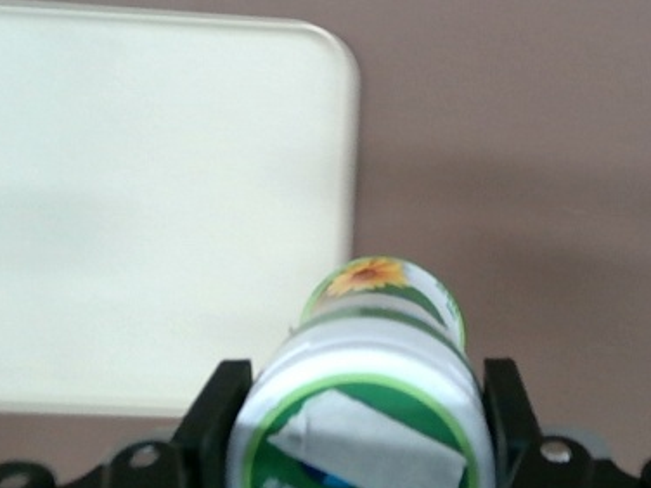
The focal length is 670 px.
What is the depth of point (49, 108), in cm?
42.1
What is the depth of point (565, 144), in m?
0.446
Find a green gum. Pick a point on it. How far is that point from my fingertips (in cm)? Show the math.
Where the fingertips would meet: pixel (369, 382), depth: about 15.5 cm
Green gum: pixel (364, 438), depth: about 12.4 cm
Ahead = object depth - fingertip depth = 12.4 - 15.5 = -3.1 cm
Right of the fingertips: about 0.1 cm
Down from the fingertips: about 0.0 cm
Total distance = sqrt(ahead^2 + right^2 + down^2) = sqrt((-3.1)^2 + 0.1^2 + 0.0^2) = 3.1 cm
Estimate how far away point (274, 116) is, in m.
0.429
